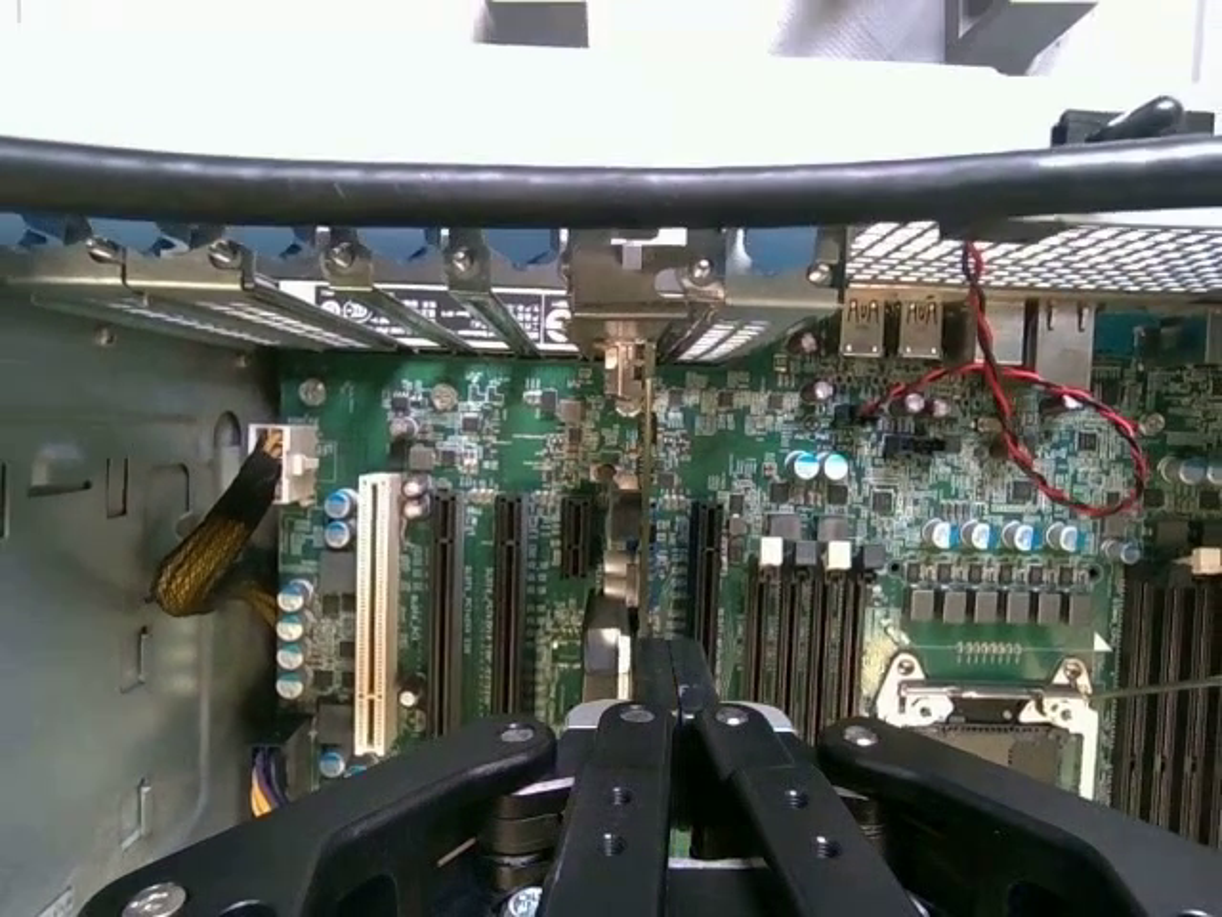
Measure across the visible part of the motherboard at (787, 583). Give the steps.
Real span: about 29.3 cm
Opposite edges: (283, 583), (1209, 583)
Apparent span = 1209 - 283 = 926 px
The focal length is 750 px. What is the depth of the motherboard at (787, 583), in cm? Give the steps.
Depth = focal length * real span / apparent span = 750 * 29.3 / 926 = 23.7 cm
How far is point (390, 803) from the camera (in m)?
0.09
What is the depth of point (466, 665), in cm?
24.0
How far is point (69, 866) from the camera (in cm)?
16.1
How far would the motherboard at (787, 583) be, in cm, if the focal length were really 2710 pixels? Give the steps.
Depth = focal length * real span / apparent span = 2710 * 29.3 / 926 = 85.7 cm
